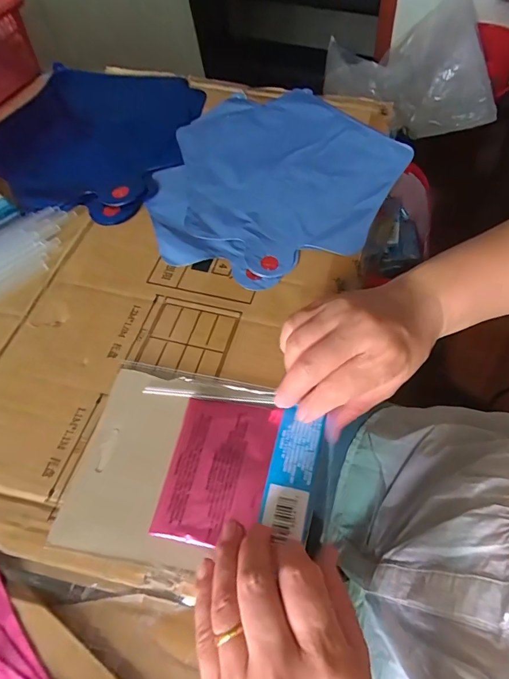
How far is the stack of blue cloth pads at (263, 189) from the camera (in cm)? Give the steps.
Edges: (332, 106), (235, 281)
Physical size ≈ 19.8 cm
Size in pixels = √((332 − 235)² + (281 − 106)²) = 200 px
Focal length ≈ 400 px
Distance = focal length × physical size / size in pixels = 400 × 19.8 / 200 = 39.6 cm
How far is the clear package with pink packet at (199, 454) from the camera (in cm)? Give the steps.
Edges: (78, 462), (330, 515)
Physical size ≈ 16.8 cm
Size in pixels = √((330 − 78)² + (515 − 462)²) = 258 px
Distance = focal length × physical size / size in pixels = 400 × 16.8 / 258 = 26.0 cm
